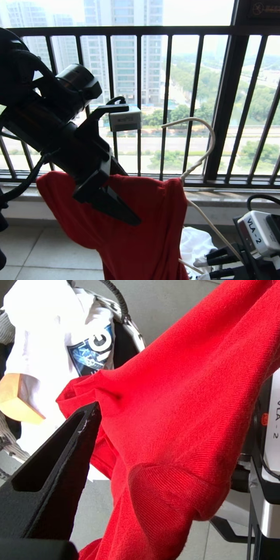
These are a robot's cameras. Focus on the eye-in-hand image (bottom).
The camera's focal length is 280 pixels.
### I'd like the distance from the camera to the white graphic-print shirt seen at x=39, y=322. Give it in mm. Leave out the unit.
595

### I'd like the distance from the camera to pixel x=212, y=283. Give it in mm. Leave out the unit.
976

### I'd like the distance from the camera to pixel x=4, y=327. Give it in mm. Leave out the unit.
634

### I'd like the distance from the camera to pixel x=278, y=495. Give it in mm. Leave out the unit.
413

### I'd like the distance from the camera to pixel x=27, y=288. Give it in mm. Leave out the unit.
592

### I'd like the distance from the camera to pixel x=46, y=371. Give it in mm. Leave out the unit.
612

